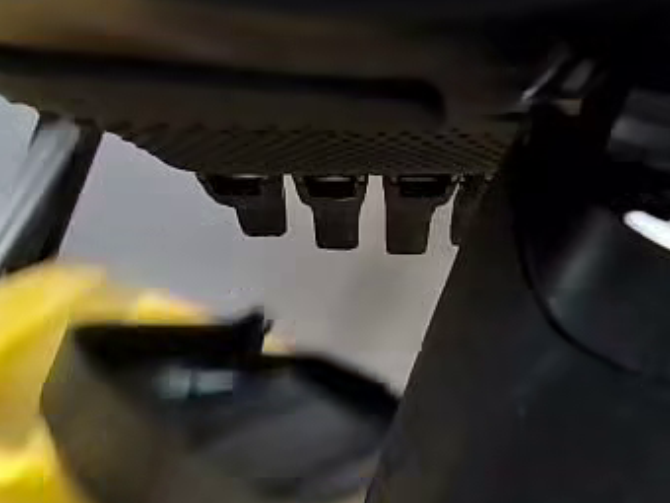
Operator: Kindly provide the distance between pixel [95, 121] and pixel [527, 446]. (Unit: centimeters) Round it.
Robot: approx. 6 centimetres
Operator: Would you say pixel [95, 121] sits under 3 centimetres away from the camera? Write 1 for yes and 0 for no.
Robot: 0
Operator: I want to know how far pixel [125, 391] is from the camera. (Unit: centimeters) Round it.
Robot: approx. 16 centimetres
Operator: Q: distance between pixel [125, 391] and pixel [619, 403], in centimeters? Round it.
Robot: approx. 13 centimetres
